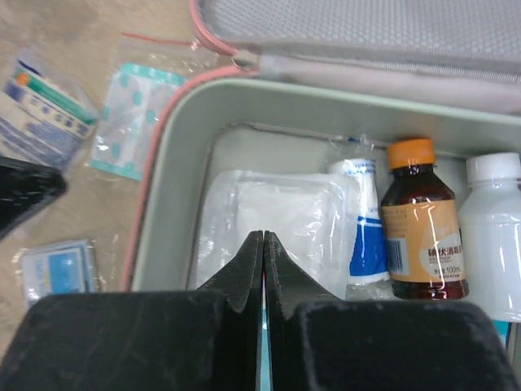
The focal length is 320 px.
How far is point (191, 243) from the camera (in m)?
0.238
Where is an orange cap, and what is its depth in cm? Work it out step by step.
Pixel: (411, 152)
Edge pixels: (409, 140), (412, 165)
Apparent size = √((412 − 409)² + (165 − 140)²) = 25 px
Physical size ≈ 1.6 cm
Depth = focal length × physical size ÷ apparent size = 320 × 1.6 ÷ 25 = 20.5 cm
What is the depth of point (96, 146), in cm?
25.1
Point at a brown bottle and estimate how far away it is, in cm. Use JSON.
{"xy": [418, 208], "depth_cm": 18.7}
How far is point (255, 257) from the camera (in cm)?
10.8
